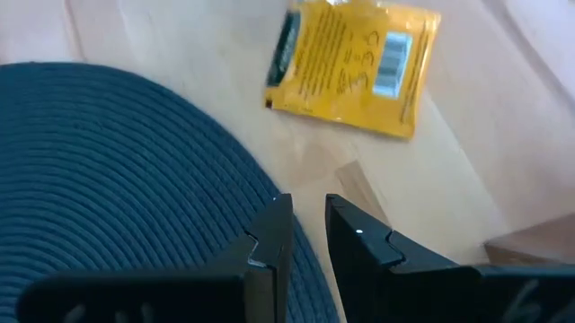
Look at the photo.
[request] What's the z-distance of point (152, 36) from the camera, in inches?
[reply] 6.8 inches.
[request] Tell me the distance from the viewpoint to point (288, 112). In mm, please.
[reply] 149 millimeters.
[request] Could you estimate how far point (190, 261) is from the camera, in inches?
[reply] 5.7 inches.
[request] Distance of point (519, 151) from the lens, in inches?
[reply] 5.0 inches.
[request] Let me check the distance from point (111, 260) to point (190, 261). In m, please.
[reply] 0.045 meters.
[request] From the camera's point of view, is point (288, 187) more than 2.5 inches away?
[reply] Yes.
